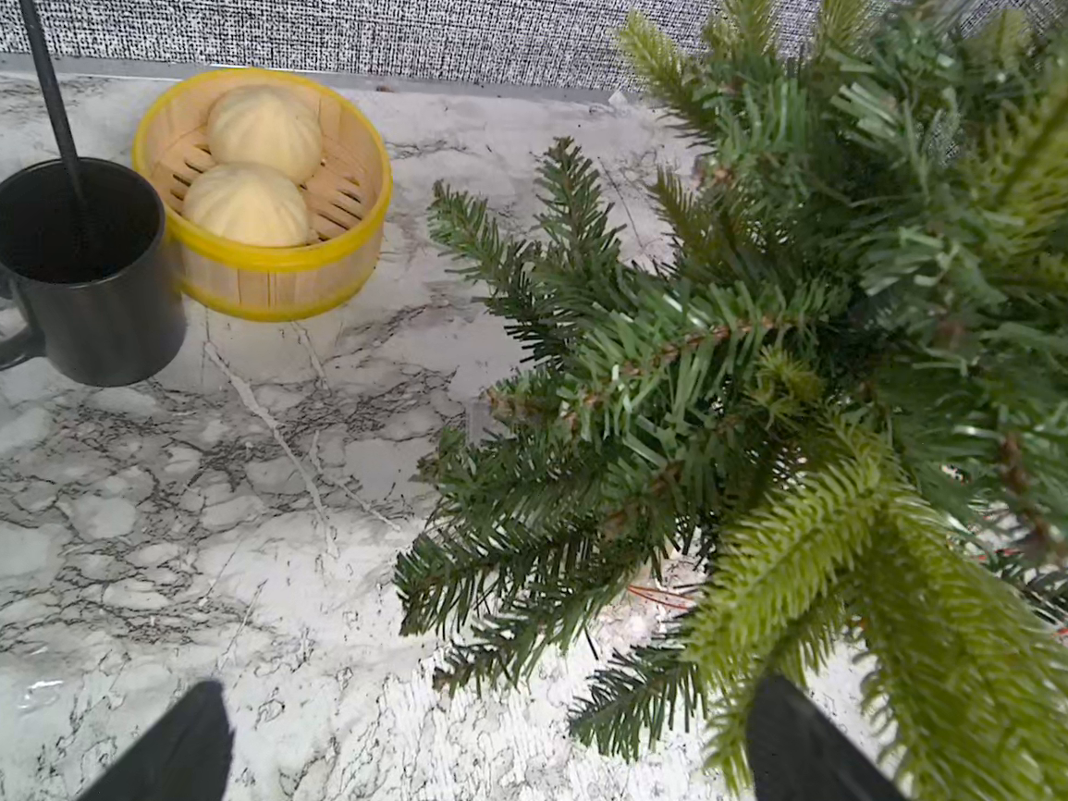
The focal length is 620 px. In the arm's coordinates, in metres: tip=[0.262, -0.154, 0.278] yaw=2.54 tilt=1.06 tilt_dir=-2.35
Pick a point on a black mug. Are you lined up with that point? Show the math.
Black mug: at (91, 286)
Going straight down, the gripper lands at: (322, 759)
Gap right in the picture ≈ -0.140 m
Gap up in the picture ≈ 0.179 m
Picture right, in the arm's axes = (cos(yaw), sin(yaw)) = (cos(2.54), sin(2.54)) = (-0.824, 0.566)
Picture up, in the arm's axes = (-sin(yaw), cos(yaw)) = (-0.566, -0.824)
Move = gap right * picture right + gap up * picture up = -0.140 * (-0.824, 0.566) + 0.179 * (-0.566, -0.824) = (0.014, -0.227) m
Target = tip + move = (0.262, -0.154) + (0.014, -0.227) = (0.276, -0.381) m
Distance to move = sqrt(0.014^2 + (-0.227)^2) = 0.227 m
Lined up (within 0.02 m)? 0.227 >= 0.02, so no
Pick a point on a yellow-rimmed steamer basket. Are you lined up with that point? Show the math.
Yellow-rimmed steamer basket: at (251, 282)
Going straight down, the gripper lands at: (322, 759)
Gap right in the picture ≈ -0.076 m
Gap up in the picture ≈ 0.236 m
Picture right, in the arm's axes = (cos(yaw), sin(yaw)) = (cos(2.54), sin(2.54)) = (-0.824, 0.566)
Picture up, in the arm's axes = (-sin(yaw), cos(yaw)) = (-0.566, -0.824)
Move = gap right * picture right + gap up * picture up = -0.076 * (-0.824, 0.566) + 0.236 * (-0.566, -0.824) = (-0.071, -0.237) m
Target = tip + move = (0.262, -0.154) + (-0.071, -0.237) = (0.191, -0.391) m
Distance to move = sqrt((-0.071)^2 + (-0.237)^2) = 0.247 m
Lined up (within 0.02 m)? 0.247 >= 0.02, so no
